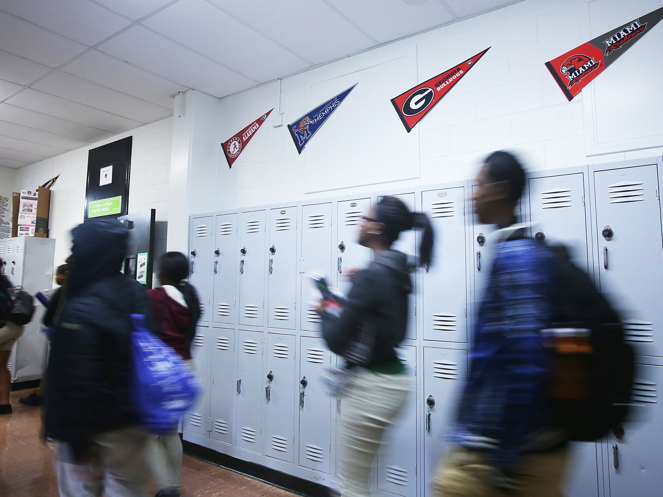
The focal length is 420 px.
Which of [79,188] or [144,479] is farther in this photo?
[79,188]

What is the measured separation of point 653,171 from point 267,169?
2956 millimetres

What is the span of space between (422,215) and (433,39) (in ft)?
6.11

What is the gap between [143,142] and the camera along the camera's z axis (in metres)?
5.19

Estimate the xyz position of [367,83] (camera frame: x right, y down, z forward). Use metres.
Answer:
(0.29, -1.34, 3.40)

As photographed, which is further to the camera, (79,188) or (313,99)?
(79,188)

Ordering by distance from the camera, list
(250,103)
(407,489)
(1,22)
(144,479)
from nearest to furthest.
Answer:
(144,479), (407,489), (1,22), (250,103)

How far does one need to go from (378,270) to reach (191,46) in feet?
9.30

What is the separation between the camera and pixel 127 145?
17.7 ft

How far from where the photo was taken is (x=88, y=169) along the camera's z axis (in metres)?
6.01

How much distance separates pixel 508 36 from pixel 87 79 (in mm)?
3778

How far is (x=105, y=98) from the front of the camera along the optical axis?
451 centimetres

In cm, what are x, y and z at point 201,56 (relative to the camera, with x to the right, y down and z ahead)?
(-110, -163, 361)

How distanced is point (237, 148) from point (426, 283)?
2560mm

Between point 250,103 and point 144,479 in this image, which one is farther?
point 250,103

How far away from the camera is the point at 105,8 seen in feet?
9.86

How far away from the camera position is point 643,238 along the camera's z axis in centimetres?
204

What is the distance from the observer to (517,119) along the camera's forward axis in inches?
107

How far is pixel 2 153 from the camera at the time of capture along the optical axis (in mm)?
6516

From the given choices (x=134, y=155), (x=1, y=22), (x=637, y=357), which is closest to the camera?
(x=637, y=357)

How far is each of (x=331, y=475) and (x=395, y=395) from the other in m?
1.57

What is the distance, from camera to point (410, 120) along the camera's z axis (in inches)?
124

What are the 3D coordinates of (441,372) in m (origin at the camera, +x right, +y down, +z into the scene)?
(0.65, 0.73, 2.49)
